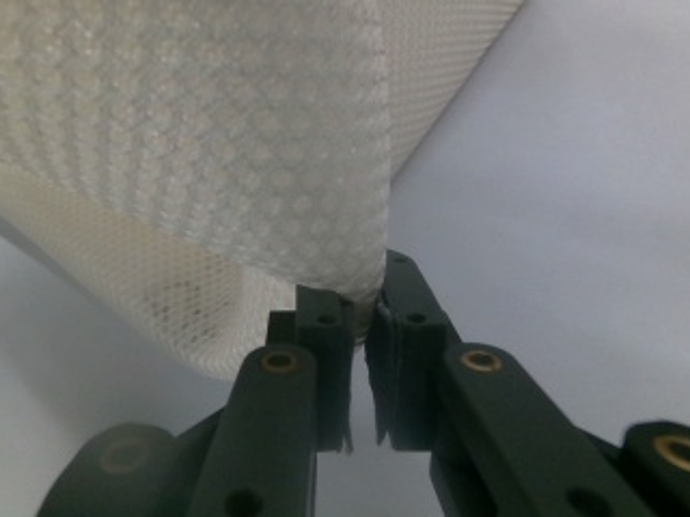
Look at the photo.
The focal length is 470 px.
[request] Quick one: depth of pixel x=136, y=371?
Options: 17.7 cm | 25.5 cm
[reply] 17.7 cm
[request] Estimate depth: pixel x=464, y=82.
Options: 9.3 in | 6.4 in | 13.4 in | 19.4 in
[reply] 9.3 in
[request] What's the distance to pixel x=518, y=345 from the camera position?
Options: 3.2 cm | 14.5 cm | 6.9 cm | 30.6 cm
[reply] 14.5 cm
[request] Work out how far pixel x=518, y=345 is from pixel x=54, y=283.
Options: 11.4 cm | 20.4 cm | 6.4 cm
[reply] 20.4 cm
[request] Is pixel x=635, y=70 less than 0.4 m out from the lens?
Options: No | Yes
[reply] Yes
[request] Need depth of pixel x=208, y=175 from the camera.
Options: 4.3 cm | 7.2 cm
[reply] 7.2 cm
